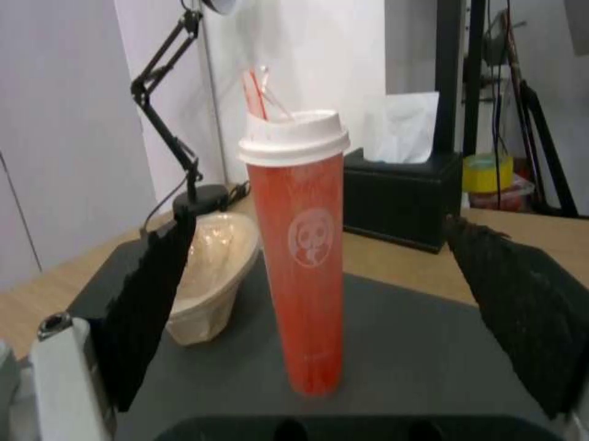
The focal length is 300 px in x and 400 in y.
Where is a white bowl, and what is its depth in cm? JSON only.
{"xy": [224, 248], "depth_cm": 46.1}
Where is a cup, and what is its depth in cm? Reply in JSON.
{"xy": [293, 157], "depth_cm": 20.5}
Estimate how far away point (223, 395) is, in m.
0.295
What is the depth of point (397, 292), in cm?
38.7
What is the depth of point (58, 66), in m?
0.912
